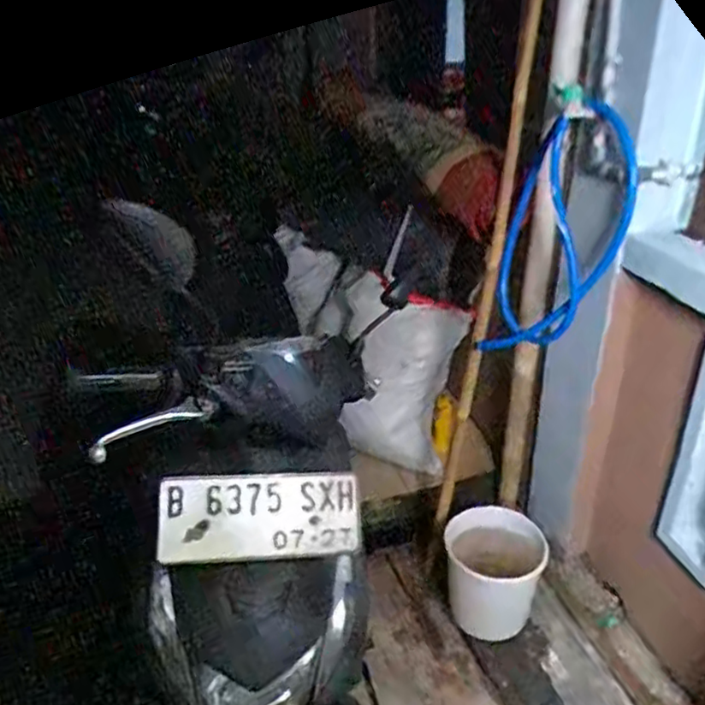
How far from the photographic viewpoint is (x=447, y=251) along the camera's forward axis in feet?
6.71

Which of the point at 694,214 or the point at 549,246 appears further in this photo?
the point at 549,246

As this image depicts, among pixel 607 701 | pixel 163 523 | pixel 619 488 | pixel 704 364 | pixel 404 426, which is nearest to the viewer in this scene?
pixel 163 523

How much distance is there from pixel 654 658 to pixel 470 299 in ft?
3.75

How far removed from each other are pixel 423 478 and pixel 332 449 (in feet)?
3.72

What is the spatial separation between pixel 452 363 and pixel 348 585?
1330mm

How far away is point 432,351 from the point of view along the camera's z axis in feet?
7.16

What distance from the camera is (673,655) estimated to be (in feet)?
5.51

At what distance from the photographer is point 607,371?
163.8cm

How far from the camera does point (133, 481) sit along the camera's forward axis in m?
0.94

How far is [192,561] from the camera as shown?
0.90 metres

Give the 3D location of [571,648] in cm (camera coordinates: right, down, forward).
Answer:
(57.2, 77.6, 172.5)

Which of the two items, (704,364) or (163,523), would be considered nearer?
(163,523)

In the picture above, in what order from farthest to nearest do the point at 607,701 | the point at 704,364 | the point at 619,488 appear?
the point at 619,488 → the point at 607,701 → the point at 704,364

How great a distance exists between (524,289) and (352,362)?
0.92 m

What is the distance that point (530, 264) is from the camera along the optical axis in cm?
177.4

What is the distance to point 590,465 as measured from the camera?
1.80m

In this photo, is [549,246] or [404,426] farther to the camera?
[404,426]

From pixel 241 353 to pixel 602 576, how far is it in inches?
55.34

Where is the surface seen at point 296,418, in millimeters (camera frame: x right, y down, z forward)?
(-85, 101, 1003)

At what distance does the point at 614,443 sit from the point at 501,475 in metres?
0.55

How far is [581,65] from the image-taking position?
1.48 metres

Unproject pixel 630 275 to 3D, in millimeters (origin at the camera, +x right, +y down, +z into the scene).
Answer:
(620, -171, 1467)
